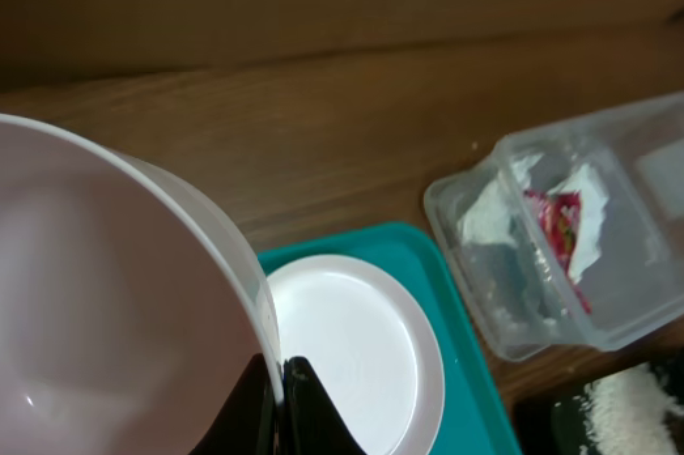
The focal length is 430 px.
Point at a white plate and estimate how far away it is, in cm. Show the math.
Location: (352, 319)
Edge pixels: (293, 262), (437, 430)
Apparent size = √((437 − 293)² + (430 − 262)²) = 221 px
Physical size ≈ 17.9 cm
Distance from the camera = focal length × physical size ÷ apparent size = 430 × 17.9 ÷ 221 = 34.8 cm
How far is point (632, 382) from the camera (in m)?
0.432
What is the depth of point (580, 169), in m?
0.487
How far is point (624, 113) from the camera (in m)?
0.421
